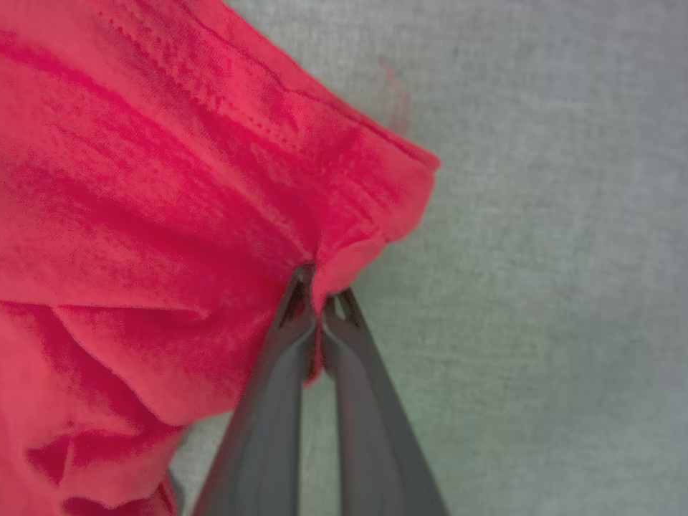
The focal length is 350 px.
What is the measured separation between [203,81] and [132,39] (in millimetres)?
22

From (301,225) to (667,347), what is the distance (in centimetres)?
13.2

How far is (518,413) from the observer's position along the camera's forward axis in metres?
0.12

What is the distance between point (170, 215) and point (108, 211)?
0.057ft

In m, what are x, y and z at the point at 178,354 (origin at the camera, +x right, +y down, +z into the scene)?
(-0.048, 0.028, 0.097)

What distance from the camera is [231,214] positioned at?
0.10 m

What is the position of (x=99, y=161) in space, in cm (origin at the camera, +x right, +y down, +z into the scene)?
(-7.2, -2.8, 9.6)

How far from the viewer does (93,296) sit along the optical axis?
0.305ft

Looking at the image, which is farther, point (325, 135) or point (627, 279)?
point (627, 279)

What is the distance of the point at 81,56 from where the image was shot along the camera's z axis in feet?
0.29

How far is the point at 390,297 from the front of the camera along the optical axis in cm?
11.0

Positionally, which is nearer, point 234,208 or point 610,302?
point 234,208

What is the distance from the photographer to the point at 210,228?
0.329 feet

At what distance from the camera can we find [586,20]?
10.8 cm

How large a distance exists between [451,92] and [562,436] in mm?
121

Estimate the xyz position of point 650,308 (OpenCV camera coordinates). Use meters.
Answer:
(0.102, 0.017, 0.122)

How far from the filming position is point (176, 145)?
0.10 metres

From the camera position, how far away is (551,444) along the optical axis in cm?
12.6

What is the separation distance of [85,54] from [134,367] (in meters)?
0.09

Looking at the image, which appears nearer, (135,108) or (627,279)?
(135,108)

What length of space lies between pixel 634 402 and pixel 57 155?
20.6 centimetres
